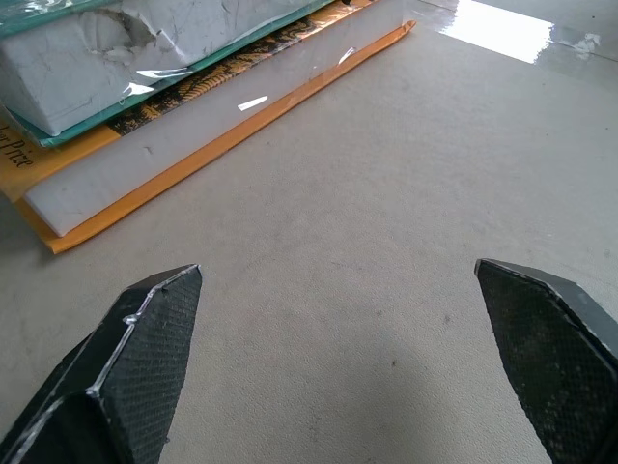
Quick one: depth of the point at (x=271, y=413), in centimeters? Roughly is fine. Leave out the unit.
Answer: 10
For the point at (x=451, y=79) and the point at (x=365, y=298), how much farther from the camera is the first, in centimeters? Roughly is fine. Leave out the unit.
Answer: 8
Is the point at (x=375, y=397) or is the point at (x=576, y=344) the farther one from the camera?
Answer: point at (x=375, y=397)
